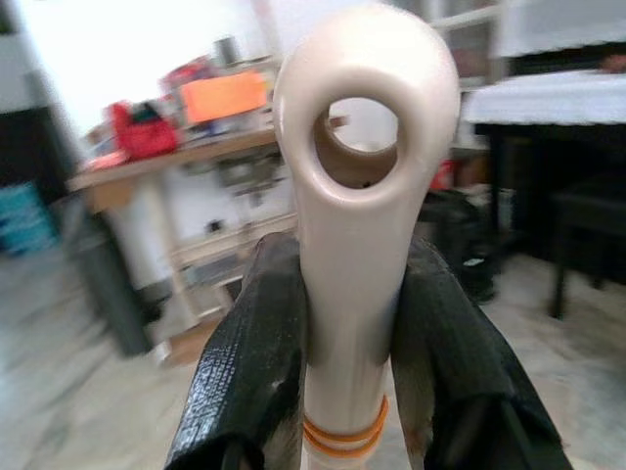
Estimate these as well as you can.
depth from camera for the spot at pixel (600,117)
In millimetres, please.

1016 millimetres.

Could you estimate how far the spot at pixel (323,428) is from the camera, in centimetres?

9.8 centimetres.

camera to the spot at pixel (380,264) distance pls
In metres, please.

0.069 metres.

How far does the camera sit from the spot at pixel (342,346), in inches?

3.2 inches.

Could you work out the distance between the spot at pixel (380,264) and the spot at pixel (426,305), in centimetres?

1.0 centimetres.

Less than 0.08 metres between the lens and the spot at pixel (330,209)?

Yes.

